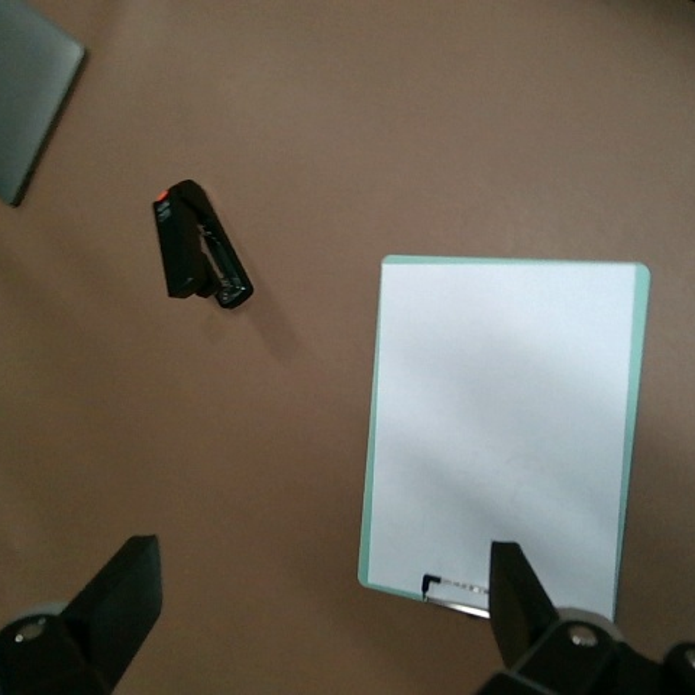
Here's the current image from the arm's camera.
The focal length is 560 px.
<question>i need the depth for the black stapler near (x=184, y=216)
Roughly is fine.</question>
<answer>~529 mm.</answer>
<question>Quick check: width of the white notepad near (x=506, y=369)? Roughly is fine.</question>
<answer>~220 mm.</answer>
